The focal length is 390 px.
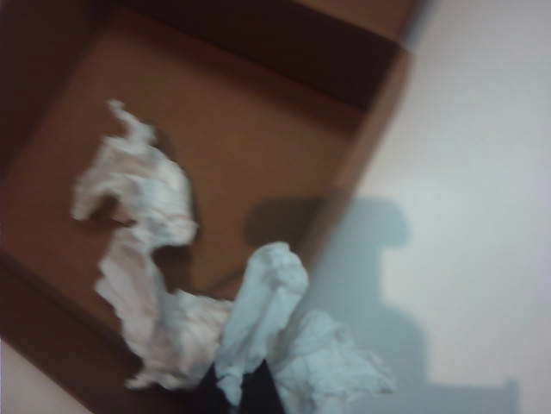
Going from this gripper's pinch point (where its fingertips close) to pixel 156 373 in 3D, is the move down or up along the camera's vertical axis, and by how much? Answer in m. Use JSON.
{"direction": "down", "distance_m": 0.041}

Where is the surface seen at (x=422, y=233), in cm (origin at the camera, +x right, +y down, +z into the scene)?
(7.3, 1.4, 20.1)

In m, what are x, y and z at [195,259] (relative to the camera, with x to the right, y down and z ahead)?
(-0.046, 0.029, 0.214)

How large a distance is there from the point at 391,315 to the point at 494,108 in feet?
0.404

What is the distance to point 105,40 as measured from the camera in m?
0.259

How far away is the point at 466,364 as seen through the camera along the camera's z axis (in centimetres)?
18.4

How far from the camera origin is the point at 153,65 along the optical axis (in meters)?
0.249

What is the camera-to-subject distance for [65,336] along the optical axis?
0.192 m

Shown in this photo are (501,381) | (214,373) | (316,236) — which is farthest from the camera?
(501,381)

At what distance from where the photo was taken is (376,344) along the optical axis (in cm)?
19.2

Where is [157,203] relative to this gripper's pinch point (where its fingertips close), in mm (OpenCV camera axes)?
(-52, -38, 98)

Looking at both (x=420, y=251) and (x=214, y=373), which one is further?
(x=420, y=251)

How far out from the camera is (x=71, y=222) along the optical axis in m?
0.232

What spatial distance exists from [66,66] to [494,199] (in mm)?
266

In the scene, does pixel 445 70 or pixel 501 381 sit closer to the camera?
pixel 501 381

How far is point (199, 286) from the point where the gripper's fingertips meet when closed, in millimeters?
120

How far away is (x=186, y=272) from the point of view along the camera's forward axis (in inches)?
8.41

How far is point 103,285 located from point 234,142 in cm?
10.4

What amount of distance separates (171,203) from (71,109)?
11.1 centimetres

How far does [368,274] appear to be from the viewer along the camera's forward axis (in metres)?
0.201

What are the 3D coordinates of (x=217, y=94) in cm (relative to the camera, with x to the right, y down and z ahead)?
(-3.8, -6.7, 23.7)

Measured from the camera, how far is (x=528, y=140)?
20.4 cm

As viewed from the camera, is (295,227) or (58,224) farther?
(58,224)

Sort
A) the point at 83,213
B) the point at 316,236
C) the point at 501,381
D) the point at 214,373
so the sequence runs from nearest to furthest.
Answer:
the point at 214,373, the point at 316,236, the point at 501,381, the point at 83,213

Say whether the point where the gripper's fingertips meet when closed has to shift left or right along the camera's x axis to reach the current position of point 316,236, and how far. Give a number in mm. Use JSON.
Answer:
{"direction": "right", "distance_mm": 23}

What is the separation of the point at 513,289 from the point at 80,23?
29.0 cm

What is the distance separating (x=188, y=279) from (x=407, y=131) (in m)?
0.145
